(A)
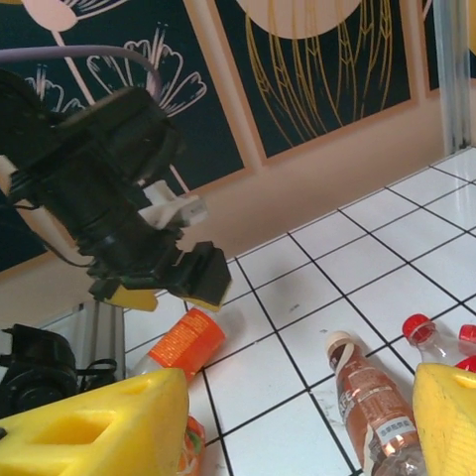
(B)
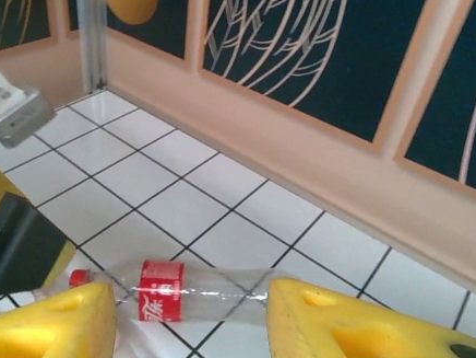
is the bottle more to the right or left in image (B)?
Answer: Left
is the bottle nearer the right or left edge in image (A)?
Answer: Right
